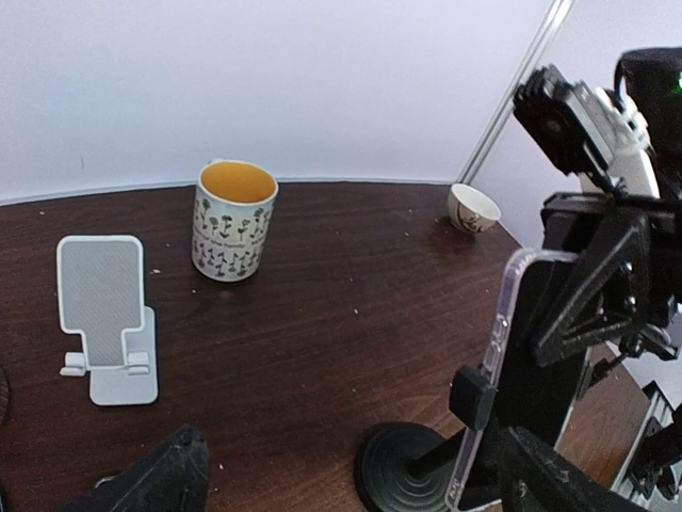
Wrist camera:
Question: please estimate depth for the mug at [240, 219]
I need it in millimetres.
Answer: 346 mm.

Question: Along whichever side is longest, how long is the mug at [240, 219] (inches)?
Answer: 5.4 in.

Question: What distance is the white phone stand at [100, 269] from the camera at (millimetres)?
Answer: 209 mm.

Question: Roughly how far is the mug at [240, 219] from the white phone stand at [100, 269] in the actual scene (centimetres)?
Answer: 15.9 cm.

